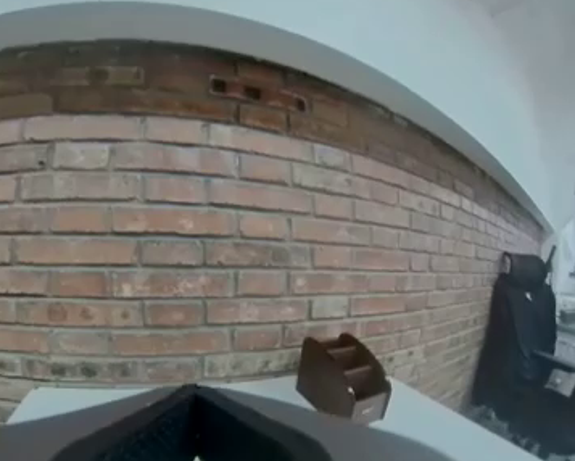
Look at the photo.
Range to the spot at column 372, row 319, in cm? 63.3
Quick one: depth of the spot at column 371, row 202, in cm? 63.8
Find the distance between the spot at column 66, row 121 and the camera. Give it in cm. 30.7
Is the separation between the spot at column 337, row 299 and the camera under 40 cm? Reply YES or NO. NO
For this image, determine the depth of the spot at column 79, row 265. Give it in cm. 30.9
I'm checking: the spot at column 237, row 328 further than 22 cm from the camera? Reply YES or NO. YES
